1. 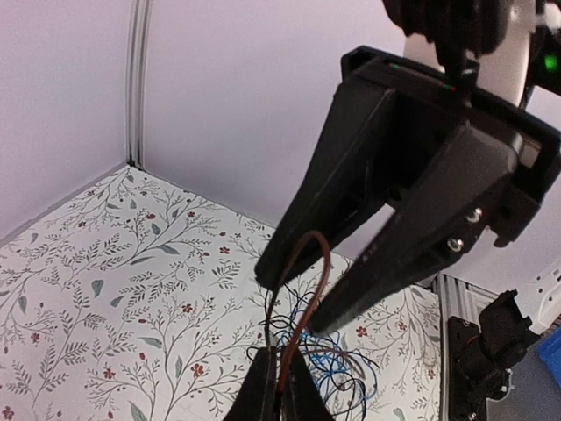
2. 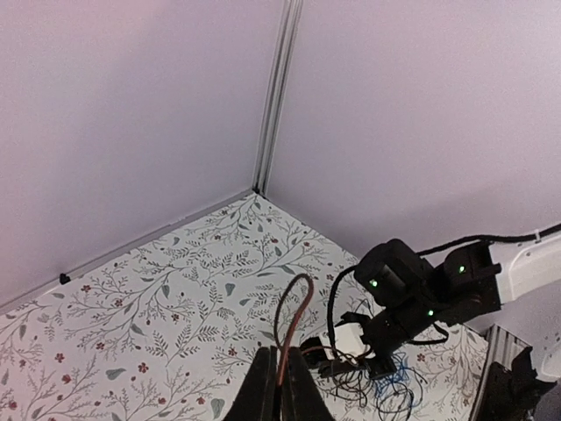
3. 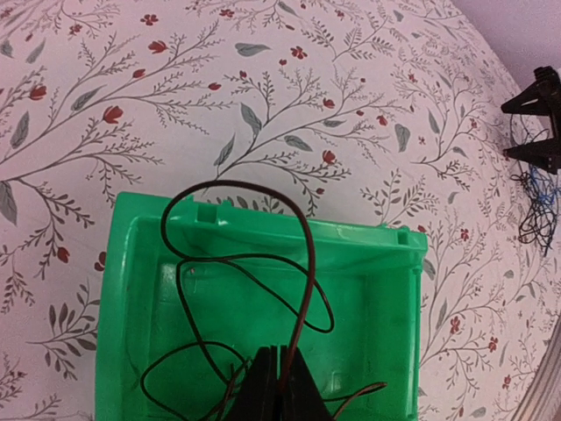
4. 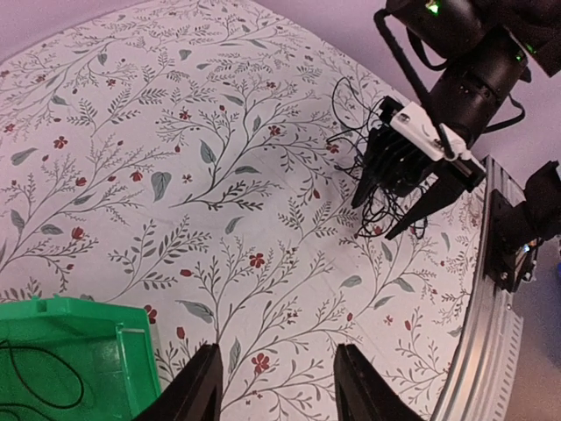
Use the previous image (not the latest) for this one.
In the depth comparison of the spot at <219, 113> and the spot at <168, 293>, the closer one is the spot at <168, 293>.
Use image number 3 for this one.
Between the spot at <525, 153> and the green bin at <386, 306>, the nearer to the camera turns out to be the green bin at <386, 306>.
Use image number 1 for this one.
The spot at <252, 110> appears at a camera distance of 516 mm.
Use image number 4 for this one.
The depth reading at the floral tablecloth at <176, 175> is 276 mm.
